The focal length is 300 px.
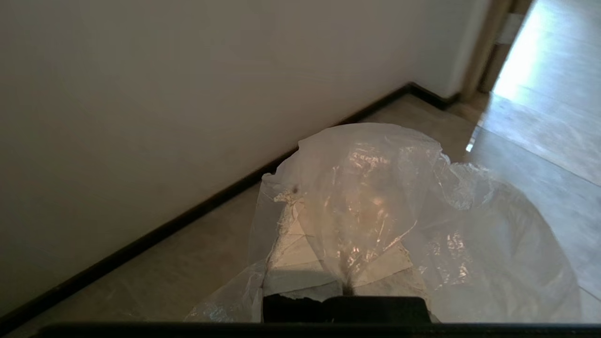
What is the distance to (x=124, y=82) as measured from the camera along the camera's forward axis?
0.495 meters

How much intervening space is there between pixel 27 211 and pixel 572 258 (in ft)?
4.130

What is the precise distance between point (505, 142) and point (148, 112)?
112.2cm

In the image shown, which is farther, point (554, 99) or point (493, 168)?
point (554, 99)

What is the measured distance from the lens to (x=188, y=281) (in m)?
0.780

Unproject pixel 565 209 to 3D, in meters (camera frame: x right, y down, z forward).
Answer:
(0.757, 0.111, 0.856)

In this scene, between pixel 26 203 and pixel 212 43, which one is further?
pixel 26 203

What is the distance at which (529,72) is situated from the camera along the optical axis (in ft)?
4.078

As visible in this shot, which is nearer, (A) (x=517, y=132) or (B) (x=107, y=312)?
(B) (x=107, y=312)

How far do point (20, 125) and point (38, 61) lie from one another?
4.92 inches

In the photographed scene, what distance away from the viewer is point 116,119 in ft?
1.746

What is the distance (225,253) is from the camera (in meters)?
0.825

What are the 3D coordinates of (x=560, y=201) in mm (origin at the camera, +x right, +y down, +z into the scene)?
(759, 91, 875)

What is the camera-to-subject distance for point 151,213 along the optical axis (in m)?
0.717

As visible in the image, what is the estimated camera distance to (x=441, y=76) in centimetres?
101.5

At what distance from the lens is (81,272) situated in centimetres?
78.8

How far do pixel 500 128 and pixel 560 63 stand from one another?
0.424 m
